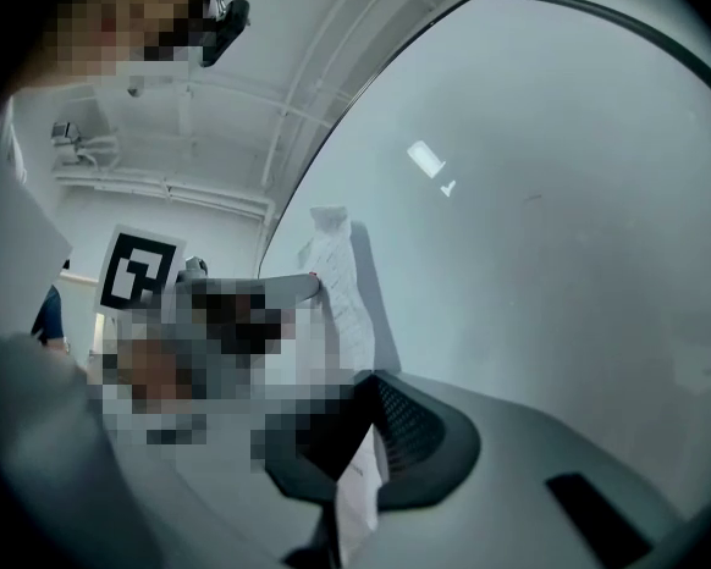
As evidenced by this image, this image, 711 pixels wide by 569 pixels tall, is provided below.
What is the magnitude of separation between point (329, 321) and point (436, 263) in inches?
4.51

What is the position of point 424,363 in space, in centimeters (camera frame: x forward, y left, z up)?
(10.5, -4.2, -4.9)

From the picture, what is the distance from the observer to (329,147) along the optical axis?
0.929 feet

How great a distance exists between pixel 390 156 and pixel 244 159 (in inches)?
108.27

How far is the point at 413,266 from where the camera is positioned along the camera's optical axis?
0.120 meters

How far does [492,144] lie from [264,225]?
2.344m

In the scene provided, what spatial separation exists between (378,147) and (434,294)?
6.45 inches

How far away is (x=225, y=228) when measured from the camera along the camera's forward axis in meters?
1.824

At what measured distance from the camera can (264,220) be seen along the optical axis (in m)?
1.968

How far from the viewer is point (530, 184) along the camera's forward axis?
0.196 ft

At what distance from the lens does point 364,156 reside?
184 mm

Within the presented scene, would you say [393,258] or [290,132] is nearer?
[393,258]

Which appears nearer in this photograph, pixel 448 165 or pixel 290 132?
pixel 448 165

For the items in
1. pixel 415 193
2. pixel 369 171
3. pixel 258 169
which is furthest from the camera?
pixel 258 169

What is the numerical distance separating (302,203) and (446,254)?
1.143 ft

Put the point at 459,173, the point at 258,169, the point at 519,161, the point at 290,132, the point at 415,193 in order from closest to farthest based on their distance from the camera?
the point at 519,161, the point at 459,173, the point at 415,193, the point at 290,132, the point at 258,169

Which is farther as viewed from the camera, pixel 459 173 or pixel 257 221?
pixel 257 221

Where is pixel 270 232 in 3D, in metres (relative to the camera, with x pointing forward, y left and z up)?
(2.070, 1.018, 0.614)

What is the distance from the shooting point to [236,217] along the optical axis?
191.0 centimetres

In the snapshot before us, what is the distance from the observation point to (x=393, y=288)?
0.435ft

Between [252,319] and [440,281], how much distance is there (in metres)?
0.160

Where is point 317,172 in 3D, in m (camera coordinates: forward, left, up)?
(0.315, 0.076, 0.211)

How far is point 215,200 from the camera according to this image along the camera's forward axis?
5.339ft
